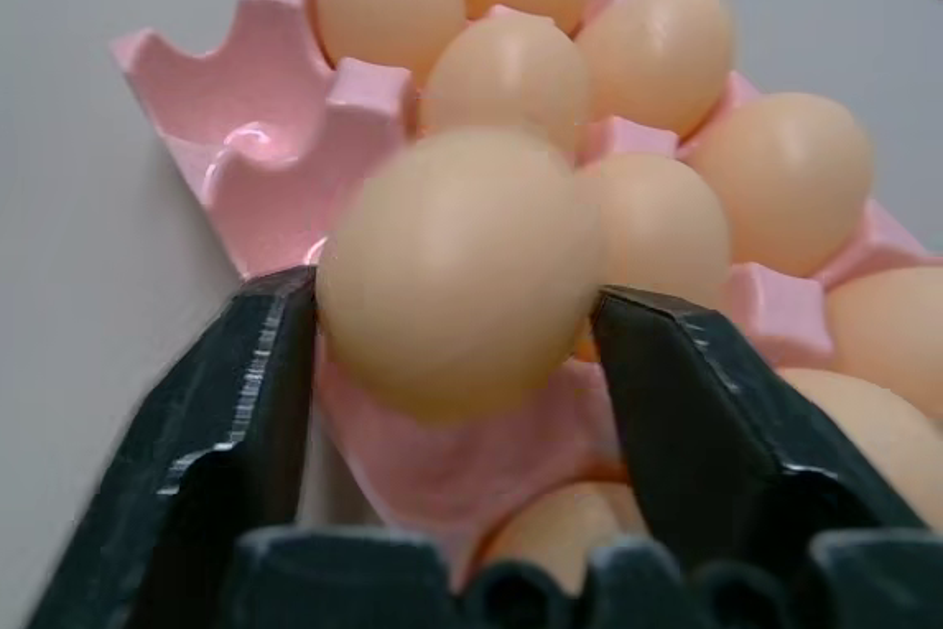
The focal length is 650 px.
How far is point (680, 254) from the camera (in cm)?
12.0
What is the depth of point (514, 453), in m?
0.105
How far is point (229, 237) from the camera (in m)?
0.134
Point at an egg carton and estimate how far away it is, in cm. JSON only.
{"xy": [272, 134], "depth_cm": 17.4}
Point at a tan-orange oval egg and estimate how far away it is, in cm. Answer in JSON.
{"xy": [458, 272], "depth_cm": 8.4}
